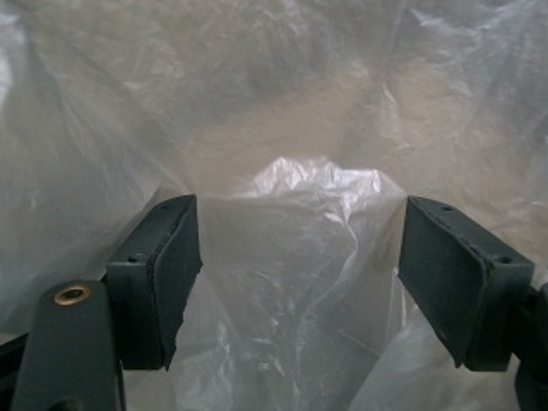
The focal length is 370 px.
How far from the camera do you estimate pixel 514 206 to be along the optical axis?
133 millimetres

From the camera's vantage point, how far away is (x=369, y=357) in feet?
0.43

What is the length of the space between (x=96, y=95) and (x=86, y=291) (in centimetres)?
7.6

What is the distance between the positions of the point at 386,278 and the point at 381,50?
75 millimetres

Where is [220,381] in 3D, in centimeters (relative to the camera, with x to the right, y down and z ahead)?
(-1.9, 6.2, 13.1)

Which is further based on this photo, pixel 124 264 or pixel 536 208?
pixel 536 208

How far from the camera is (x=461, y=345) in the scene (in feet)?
0.25

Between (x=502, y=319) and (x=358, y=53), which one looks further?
(x=358, y=53)

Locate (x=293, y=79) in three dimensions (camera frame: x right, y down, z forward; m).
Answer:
(0.006, -0.041, 0.121)

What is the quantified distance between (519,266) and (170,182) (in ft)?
0.32

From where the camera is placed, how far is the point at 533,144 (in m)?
0.13

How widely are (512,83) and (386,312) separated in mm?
90

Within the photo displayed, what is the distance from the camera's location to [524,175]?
0.13 m

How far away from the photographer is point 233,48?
11.6 centimetres

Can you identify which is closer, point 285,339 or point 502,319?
point 502,319

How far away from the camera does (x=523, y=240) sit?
0.14 metres

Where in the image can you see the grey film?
(310, 213)

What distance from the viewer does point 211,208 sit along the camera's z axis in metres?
0.12
